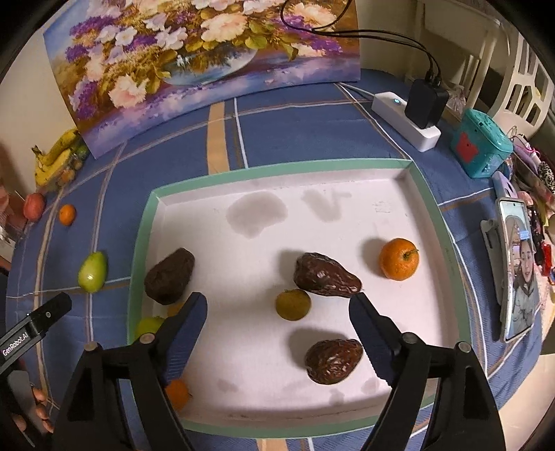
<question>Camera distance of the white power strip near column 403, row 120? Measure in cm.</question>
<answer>23 cm.</answer>
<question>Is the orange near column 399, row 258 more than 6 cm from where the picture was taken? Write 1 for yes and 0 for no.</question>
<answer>1</answer>
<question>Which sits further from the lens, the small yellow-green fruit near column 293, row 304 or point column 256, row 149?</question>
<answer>Point column 256, row 149.</answer>
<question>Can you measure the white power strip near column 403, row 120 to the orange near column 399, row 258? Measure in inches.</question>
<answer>9 in.</answer>
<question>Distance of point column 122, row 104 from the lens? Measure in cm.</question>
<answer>26 cm.</answer>
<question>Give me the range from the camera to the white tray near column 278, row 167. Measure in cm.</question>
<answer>20 cm.</answer>
